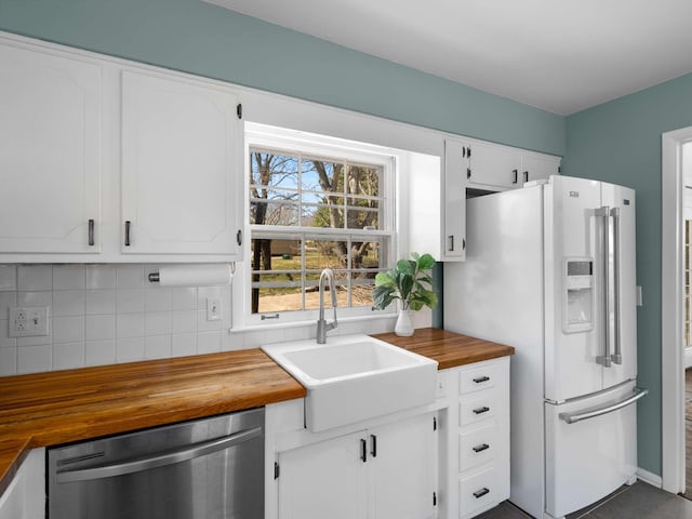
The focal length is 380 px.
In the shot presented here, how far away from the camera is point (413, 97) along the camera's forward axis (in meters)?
2.26

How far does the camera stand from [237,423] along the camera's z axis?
135 cm

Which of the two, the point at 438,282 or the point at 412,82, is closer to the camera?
the point at 412,82

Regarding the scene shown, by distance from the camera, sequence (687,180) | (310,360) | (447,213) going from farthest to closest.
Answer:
(687,180)
(447,213)
(310,360)

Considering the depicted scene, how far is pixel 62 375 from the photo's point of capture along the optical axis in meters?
1.58

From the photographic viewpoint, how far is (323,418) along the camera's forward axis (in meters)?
1.47

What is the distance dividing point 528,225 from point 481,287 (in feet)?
1.61

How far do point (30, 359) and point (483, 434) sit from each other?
219 cm

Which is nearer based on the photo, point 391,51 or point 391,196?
point 391,51

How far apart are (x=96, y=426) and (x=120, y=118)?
1.13 meters

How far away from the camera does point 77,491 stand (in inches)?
44.1

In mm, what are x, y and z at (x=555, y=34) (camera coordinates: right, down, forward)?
(1073, -1157, 1931)

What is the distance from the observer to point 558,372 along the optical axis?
202 cm

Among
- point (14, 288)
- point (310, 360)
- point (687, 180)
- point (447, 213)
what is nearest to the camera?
point (14, 288)

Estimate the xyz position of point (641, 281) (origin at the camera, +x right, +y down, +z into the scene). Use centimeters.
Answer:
(197, 15, 251)

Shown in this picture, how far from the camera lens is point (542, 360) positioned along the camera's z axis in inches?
81.6

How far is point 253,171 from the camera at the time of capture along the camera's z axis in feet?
7.09

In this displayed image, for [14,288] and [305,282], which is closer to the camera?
[14,288]

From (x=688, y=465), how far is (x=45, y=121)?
4.20m

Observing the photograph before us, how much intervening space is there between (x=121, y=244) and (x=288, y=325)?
0.97 meters

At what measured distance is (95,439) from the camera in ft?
3.77

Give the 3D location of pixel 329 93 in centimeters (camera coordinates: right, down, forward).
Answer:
(-9, -87, 197)

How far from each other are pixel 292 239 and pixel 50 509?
5.14 feet
